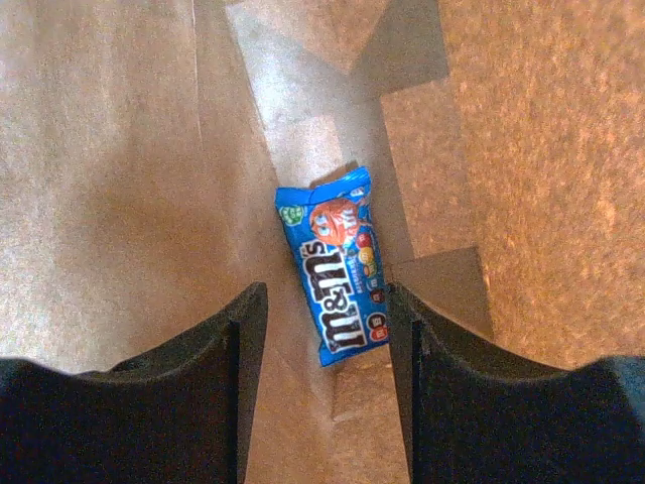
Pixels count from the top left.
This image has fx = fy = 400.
Question: Tell me how far into the scene the spot at pixel (206, 394) sits, measured from the camera.
(A) 0.08 metres
(B) 0.16 metres
Answer: (A)

Question: distance camera the spot at pixel (225, 360)
(A) 0.09 metres
(B) 0.02 metres
(C) 0.18 metres
(D) 0.04 metres
Answer: (A)

Question: How far away from the viewer does the spot at pixel (97, 383) sit?
(A) 0.02 metres
(B) 0.04 metres
Answer: (B)

Question: Looking at this photo, what's the depth of the spot at pixel (372, 82)?
(A) 0.12 metres
(B) 0.17 metres
(C) 0.35 metres
(D) 0.24 metres
Answer: (D)

Question: How far does the spot at pixel (240, 38) sit from the spot at pixel (225, 360)?
(A) 0.21 metres
(B) 0.43 metres
Answer: (A)

